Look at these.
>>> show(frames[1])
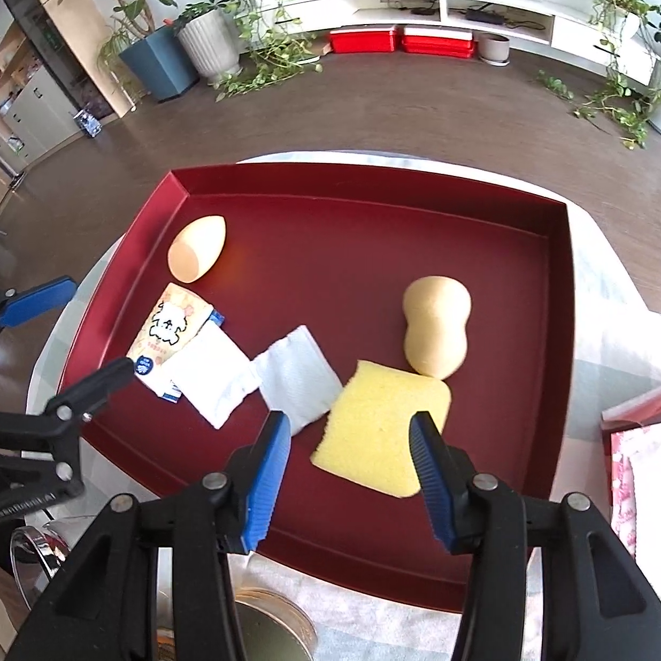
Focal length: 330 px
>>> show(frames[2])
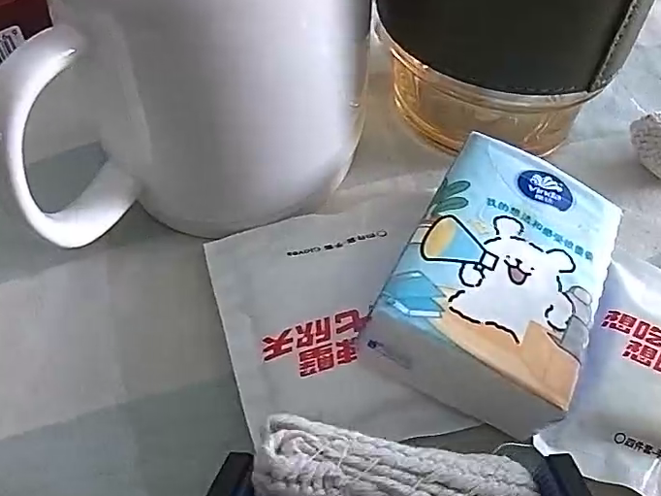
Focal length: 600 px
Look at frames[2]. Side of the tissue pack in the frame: right.
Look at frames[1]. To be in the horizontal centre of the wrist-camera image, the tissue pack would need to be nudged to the right.
